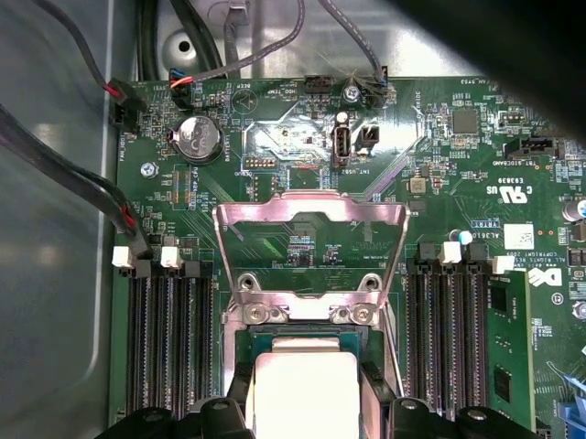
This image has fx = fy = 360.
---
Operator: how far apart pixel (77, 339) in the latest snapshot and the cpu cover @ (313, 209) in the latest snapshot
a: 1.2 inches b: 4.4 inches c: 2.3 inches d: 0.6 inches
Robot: b
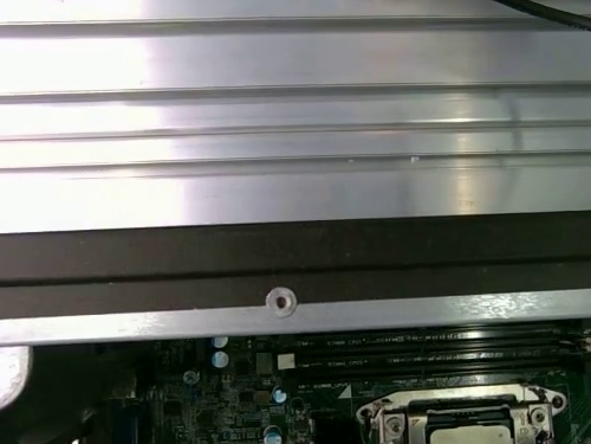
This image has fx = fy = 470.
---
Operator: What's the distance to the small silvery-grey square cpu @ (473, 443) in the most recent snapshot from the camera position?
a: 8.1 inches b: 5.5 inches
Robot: a
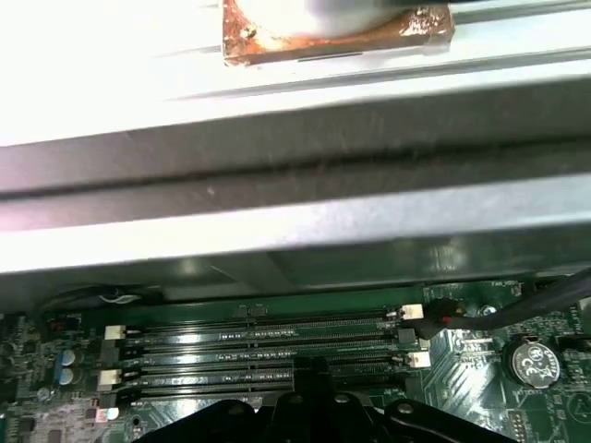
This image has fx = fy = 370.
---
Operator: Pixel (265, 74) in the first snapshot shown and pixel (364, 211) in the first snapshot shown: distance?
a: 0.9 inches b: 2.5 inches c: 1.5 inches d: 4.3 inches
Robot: d
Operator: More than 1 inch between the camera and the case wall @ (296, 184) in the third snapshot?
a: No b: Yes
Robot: b
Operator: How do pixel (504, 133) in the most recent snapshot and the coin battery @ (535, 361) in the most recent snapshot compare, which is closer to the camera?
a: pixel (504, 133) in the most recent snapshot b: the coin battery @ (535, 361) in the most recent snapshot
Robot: a
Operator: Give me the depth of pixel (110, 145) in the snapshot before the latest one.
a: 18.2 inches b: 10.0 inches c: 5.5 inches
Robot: b
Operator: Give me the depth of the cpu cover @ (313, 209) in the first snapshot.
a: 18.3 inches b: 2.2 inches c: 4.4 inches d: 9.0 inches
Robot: c
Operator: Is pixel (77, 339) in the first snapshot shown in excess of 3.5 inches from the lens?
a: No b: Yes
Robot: b
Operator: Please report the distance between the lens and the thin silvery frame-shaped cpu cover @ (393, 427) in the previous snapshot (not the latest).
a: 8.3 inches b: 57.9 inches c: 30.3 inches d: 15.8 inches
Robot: a
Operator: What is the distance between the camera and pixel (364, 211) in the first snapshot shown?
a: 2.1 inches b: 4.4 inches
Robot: b
